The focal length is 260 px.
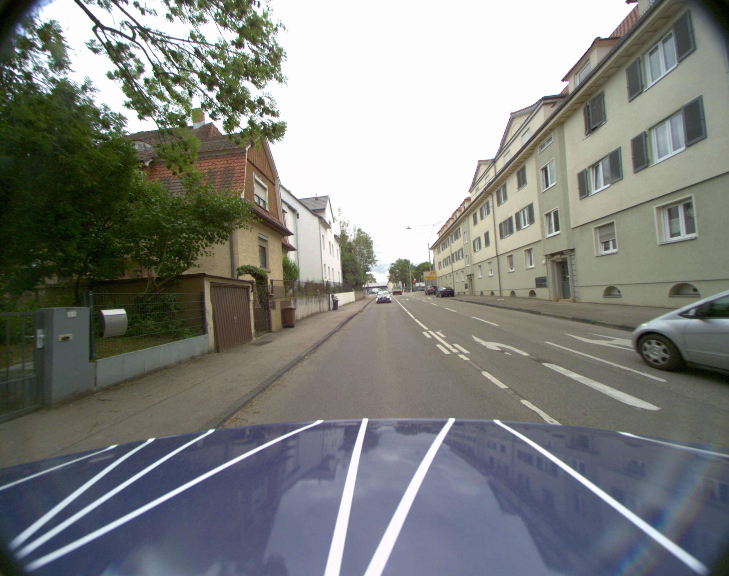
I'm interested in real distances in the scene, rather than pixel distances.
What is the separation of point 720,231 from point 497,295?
654 inches

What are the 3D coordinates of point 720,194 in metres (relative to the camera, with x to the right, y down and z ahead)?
(10.76, -2.92, 7.76)

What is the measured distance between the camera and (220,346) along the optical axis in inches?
277

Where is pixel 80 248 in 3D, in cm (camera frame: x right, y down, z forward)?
(-565, -84, 507)

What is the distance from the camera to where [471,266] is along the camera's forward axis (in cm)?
3017

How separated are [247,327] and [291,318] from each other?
2.81 metres

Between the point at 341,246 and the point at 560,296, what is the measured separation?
84.0 feet

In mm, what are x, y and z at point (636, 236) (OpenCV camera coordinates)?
(11046, -2228, 10432)

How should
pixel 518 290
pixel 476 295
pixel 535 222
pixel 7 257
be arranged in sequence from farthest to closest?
pixel 476 295
pixel 518 290
pixel 535 222
pixel 7 257

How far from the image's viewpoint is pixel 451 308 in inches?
724

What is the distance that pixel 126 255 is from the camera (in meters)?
6.62

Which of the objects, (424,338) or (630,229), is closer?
(424,338)

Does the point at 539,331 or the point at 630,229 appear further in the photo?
the point at 630,229

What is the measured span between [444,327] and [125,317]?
996 centimetres

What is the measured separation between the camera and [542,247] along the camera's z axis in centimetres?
1676

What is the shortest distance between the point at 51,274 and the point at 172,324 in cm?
237

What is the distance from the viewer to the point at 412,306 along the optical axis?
22.2m

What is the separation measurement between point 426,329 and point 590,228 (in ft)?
34.0

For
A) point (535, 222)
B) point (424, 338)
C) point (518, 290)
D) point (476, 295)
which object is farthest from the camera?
point (476, 295)

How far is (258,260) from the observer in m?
12.2

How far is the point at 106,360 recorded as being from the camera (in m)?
4.83

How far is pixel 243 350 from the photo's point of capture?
7810mm

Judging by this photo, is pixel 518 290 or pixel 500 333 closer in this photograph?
pixel 500 333
